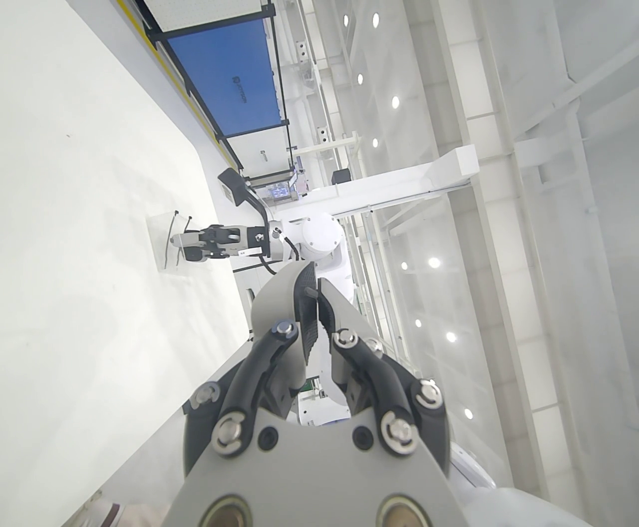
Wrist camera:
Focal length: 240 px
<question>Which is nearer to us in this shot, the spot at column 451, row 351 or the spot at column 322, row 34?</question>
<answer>The spot at column 451, row 351</answer>
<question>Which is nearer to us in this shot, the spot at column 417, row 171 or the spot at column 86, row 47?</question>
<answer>The spot at column 86, row 47</answer>
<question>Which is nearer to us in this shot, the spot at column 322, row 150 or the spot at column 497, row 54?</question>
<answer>The spot at column 497, row 54</answer>
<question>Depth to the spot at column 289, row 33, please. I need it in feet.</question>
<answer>12.6 feet</answer>
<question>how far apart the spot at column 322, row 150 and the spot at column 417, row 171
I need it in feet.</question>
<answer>8.0 feet</answer>
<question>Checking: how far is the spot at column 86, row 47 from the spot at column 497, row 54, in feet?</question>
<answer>11.0 feet</answer>
